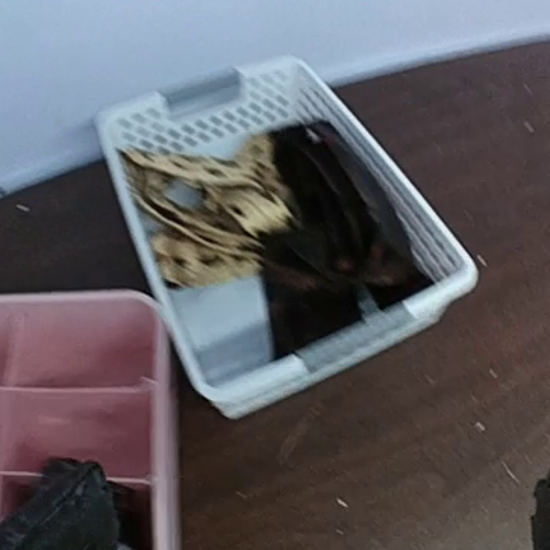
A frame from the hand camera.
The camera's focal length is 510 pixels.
The arm's lateral step to align the jaws with the pink tray at pixel (28,376) is 22 cm left.
The fingertips would draw level with the pink tray at pixel (28,376) after a forward move of 19 cm.
